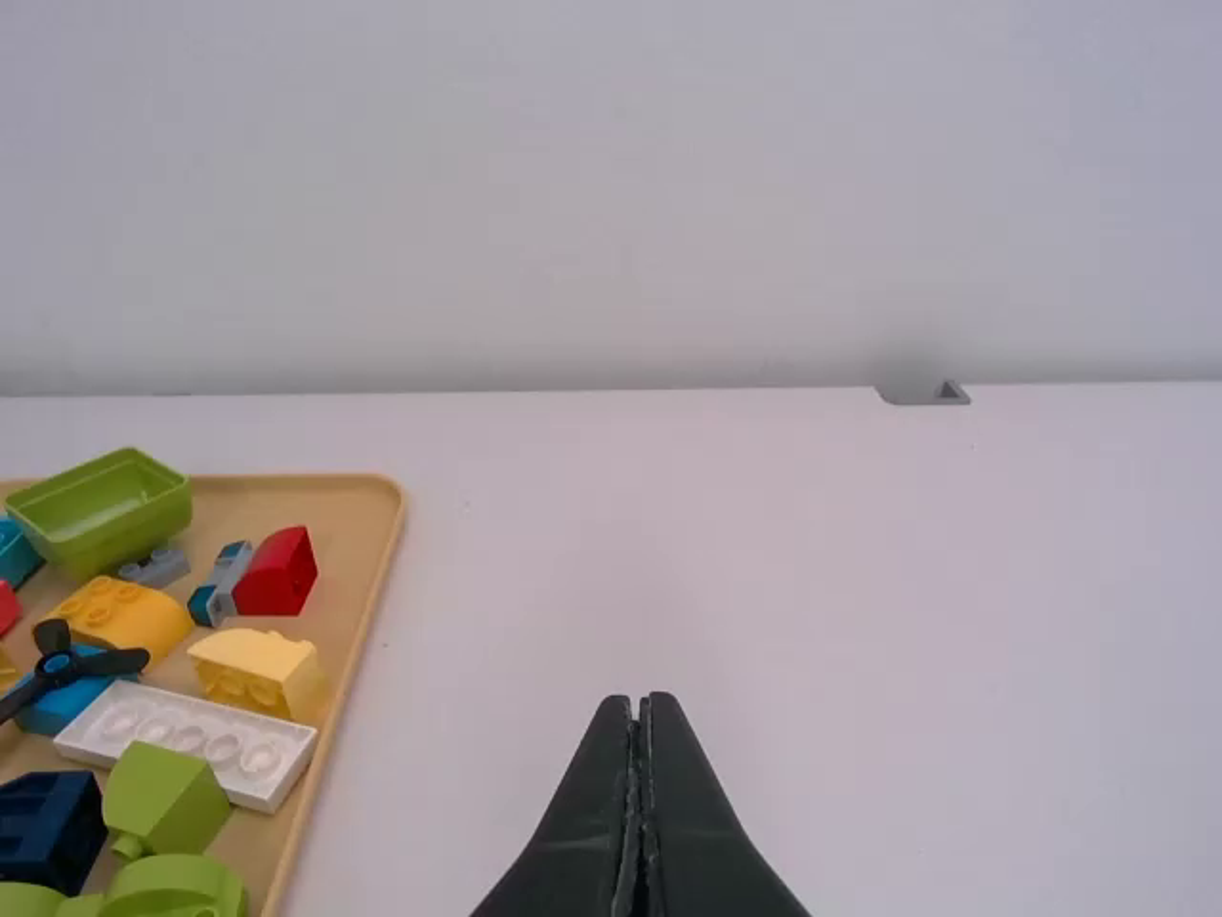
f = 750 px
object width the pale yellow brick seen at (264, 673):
0.03 metres
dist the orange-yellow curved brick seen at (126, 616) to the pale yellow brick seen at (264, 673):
0.09 metres
